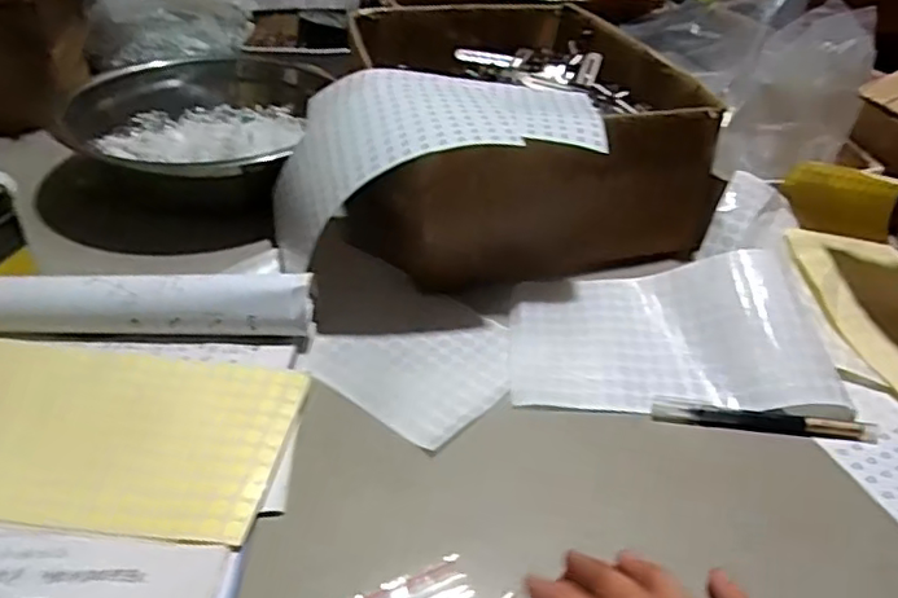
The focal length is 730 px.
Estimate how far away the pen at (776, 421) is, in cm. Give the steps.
Opposite edges: (651, 410), (876, 432)
True size across the line of sight: about 14.3 cm
Size in pixels = sqrt((876 - 651)^2 + (432 - 410)^2) = 226 px
Distance from the camera = focal length * true size / size in pixels = 730 * 14.3 / 226 = 46.2 cm
